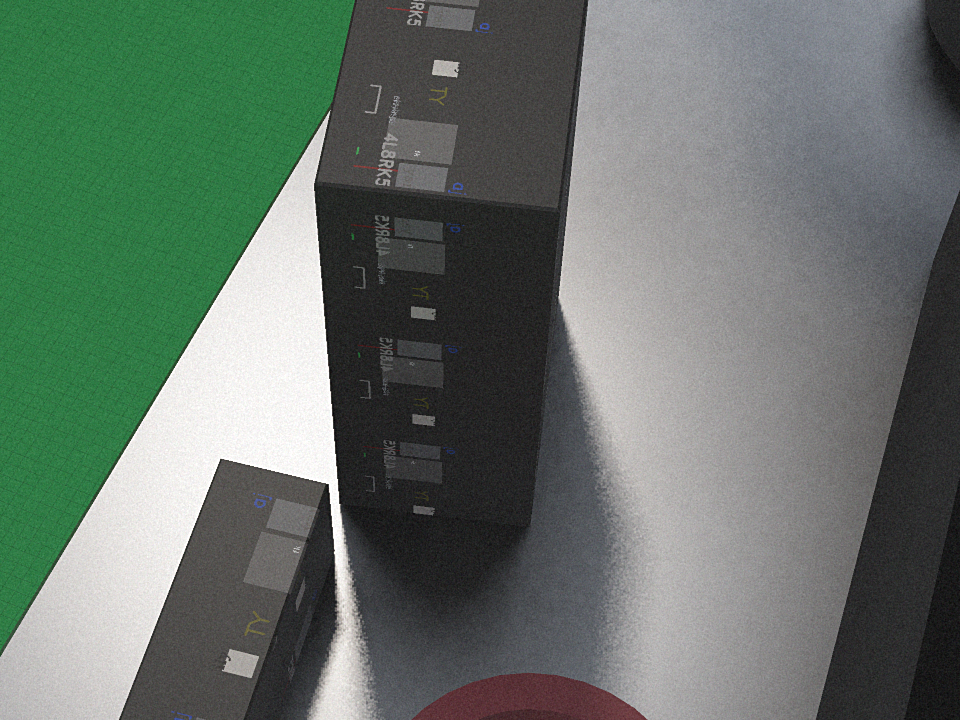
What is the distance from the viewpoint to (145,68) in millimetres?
1990

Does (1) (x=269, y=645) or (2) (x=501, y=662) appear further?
(2) (x=501, y=662)

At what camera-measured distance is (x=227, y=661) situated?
552mm

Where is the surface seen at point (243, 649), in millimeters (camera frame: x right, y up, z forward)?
(-70, -86, 554)

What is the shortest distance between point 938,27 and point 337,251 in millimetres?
341

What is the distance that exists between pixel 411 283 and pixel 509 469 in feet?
0.329

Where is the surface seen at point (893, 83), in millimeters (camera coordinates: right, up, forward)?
(165, 110, 747)

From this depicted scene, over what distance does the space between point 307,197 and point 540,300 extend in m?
0.208

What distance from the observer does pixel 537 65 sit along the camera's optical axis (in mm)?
516

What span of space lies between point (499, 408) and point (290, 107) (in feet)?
4.710

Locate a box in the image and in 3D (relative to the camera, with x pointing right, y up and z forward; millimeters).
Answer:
[446, 248], at (-9, 30, 508)

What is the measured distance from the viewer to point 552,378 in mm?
665

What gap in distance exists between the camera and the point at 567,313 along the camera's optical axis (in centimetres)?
68.1

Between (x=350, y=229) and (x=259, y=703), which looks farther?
(x=259, y=703)

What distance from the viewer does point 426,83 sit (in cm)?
51.1

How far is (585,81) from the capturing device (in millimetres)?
743

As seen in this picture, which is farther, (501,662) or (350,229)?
(501,662)

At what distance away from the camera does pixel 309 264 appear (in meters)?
0.690
